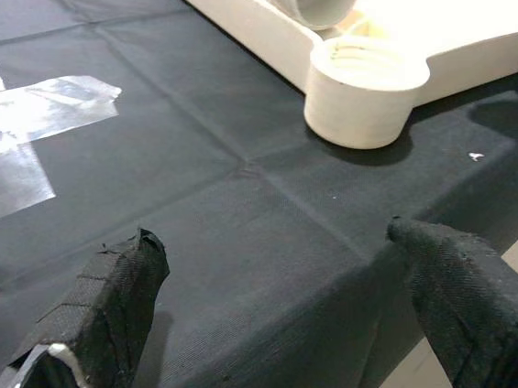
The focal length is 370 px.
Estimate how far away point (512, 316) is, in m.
0.060
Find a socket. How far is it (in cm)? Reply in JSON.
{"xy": [360, 89], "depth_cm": 17.9}
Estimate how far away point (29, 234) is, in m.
0.156
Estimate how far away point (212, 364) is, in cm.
12.5
